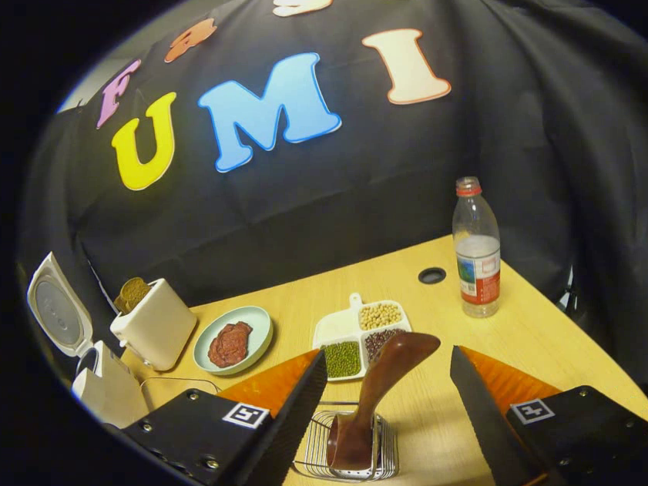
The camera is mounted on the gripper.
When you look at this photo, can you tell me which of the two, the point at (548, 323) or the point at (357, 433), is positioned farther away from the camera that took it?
The point at (548, 323).
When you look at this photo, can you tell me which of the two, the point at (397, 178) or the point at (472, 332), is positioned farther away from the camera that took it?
The point at (397, 178).
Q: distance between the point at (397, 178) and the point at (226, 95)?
528 millimetres.
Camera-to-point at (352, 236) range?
613 millimetres.
